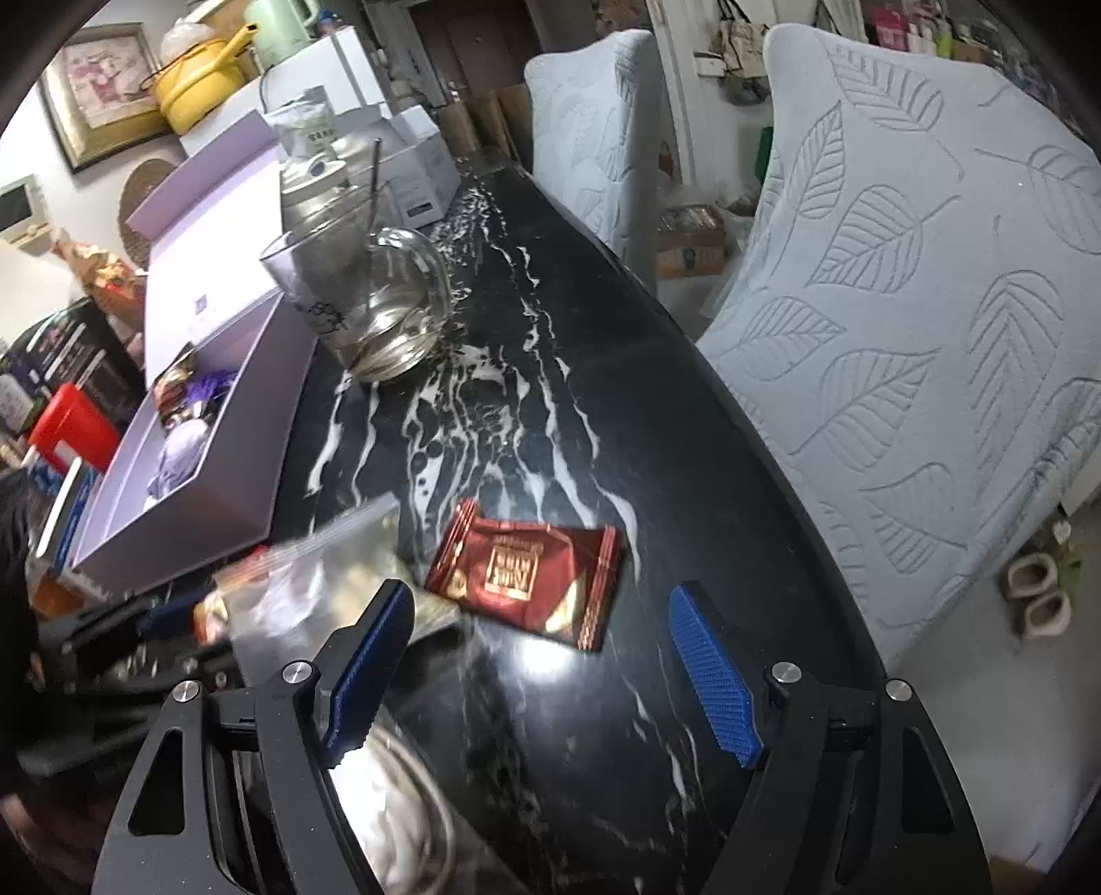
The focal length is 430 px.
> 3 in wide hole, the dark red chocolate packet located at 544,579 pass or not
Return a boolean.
True
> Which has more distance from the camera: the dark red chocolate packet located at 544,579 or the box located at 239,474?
The box
